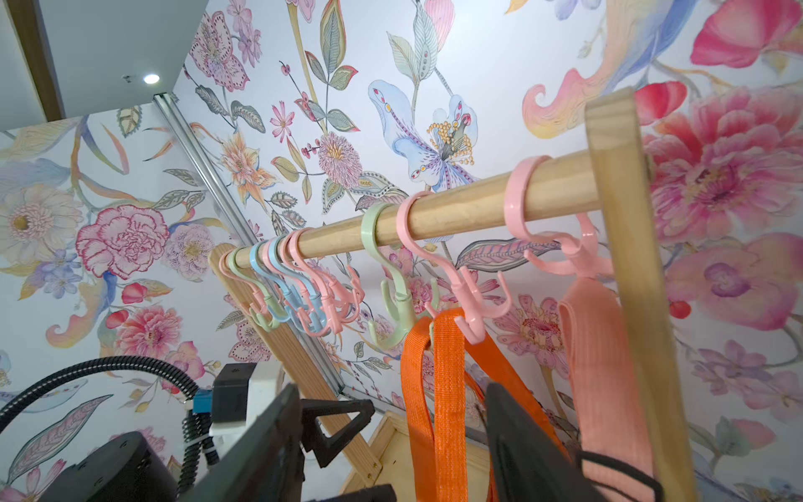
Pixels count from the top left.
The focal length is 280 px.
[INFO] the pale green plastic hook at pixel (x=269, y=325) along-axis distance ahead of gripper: 0.293 m.
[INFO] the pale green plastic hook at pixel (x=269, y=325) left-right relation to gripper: Left.
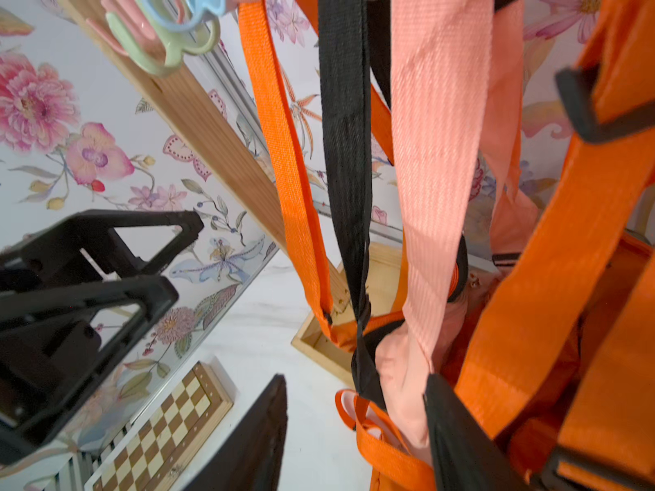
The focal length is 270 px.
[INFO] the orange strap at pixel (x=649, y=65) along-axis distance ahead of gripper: 0.009 m.
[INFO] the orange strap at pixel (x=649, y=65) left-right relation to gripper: Right.
